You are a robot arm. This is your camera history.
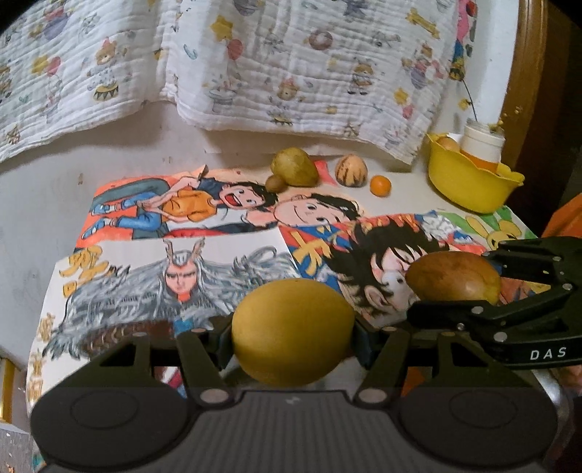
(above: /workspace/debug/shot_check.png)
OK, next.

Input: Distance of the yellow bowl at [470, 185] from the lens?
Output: 379 millimetres
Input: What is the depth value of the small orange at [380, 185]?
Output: 398 millimetres
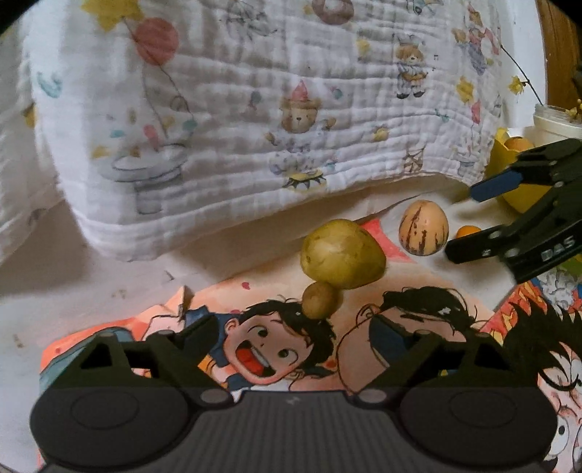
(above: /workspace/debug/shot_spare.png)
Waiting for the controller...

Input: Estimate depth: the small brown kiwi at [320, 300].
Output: 195 millimetres
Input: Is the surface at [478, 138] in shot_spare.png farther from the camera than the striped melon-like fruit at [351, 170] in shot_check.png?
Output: no
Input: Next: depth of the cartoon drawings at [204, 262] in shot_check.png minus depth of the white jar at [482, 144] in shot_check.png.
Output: -108 millimetres
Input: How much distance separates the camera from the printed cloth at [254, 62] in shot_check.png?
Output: 267 millimetres
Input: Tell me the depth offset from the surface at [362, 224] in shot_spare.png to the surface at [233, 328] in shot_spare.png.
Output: -73 millimetres
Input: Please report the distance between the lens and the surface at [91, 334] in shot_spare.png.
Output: 180 millimetres
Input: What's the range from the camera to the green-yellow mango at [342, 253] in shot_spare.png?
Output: 193 millimetres
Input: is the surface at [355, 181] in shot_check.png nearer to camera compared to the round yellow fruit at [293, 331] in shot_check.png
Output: no
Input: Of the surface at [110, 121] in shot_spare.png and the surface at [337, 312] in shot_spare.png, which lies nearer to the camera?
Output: the surface at [110, 121] in shot_spare.png
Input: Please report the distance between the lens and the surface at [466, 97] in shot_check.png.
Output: 434 millimetres
